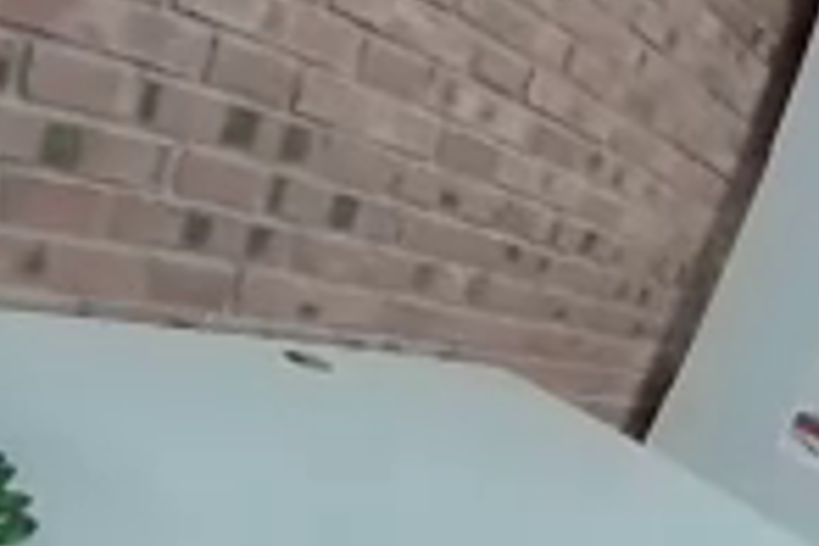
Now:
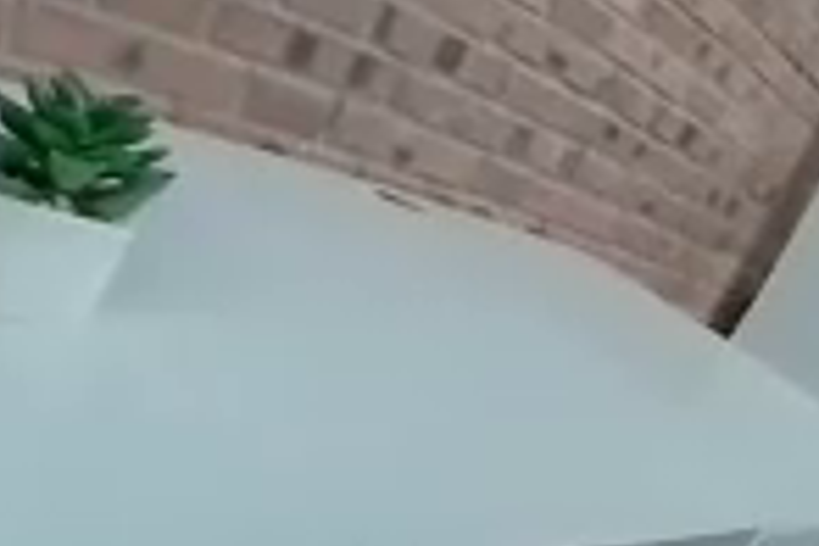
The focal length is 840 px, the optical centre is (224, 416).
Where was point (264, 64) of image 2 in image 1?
[163, 249]
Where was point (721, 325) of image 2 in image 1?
[638, 424]
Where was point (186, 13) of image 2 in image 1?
[83, 214]
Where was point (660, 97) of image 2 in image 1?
[556, 213]
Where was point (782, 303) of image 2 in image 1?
[699, 386]
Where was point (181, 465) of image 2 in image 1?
out of view
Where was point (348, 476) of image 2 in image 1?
out of view
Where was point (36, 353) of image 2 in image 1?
out of view
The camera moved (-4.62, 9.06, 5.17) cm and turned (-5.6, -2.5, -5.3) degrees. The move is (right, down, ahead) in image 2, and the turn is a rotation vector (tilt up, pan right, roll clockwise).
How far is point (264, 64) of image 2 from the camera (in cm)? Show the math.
In image 1: (163, 249)
Lens distortion: too large to triangulate
Depth: about 81.6 cm
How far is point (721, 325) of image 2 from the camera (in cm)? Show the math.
In image 1: (638, 424)
Lens distortion: too large to triangulate
Depth: about 159.5 cm
